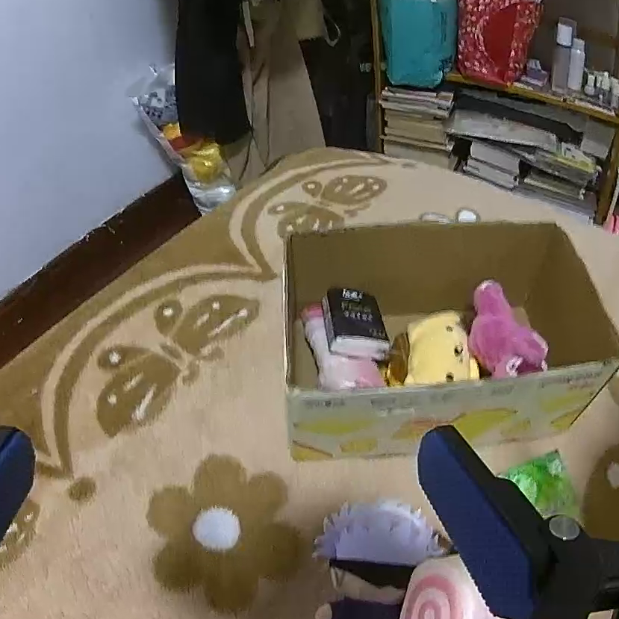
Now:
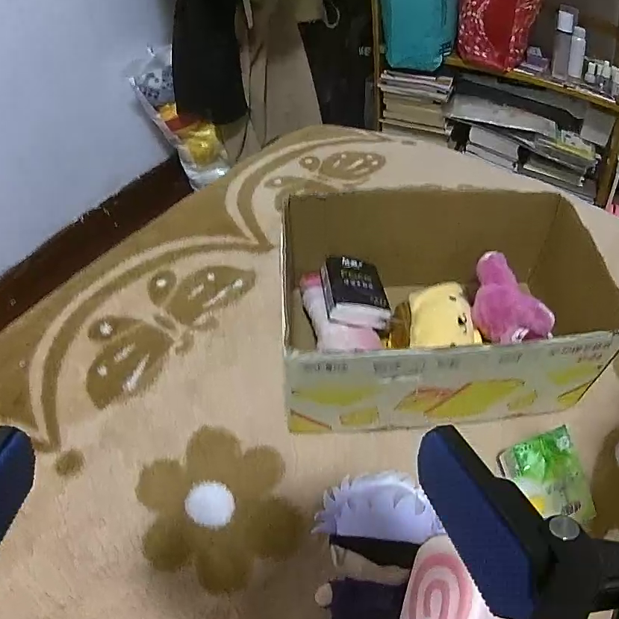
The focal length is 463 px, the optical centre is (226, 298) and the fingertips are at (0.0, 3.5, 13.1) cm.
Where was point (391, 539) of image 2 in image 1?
[387, 562]
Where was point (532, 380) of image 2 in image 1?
[524, 409]
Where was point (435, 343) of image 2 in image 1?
[431, 375]
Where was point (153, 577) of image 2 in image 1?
[163, 597]
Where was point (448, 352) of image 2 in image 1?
[442, 388]
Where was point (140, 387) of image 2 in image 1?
[149, 417]
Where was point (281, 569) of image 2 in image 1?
[283, 589]
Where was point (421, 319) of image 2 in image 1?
[419, 350]
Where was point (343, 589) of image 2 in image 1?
[342, 608]
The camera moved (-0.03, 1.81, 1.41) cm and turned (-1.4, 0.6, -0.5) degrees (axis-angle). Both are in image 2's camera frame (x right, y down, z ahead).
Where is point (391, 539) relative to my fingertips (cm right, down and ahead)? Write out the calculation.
Same point in image 1: (387, 562)
Lens distortion: too large to triangulate
Estimated depth: about 22.3 cm
Right of the camera: about 9.3 cm
Down from the camera: about 13.6 cm
Offset = (right, down, depth) - fingertips = (9.3, 13.6, 22.3) - (0.0, 3.5, 13.1) = (9.3, 10.1, 9.2) cm
If I closed now, would that point be between the fingertips? no
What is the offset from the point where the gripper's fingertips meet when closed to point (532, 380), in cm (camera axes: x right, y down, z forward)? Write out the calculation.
Same point in image 1: (524, 409)
Lens distortion: too large to triangulate
Estimated depth: about 25.8 cm
Right of the camera: about 20.6 cm
Down from the camera: about 5.5 cm
Offset = (right, down, depth) - fingertips = (20.6, 5.5, 25.8) - (0.0, 3.5, 13.1) = (20.6, 2.0, 12.7) cm
If I closed now, would that point be between the fingertips? no
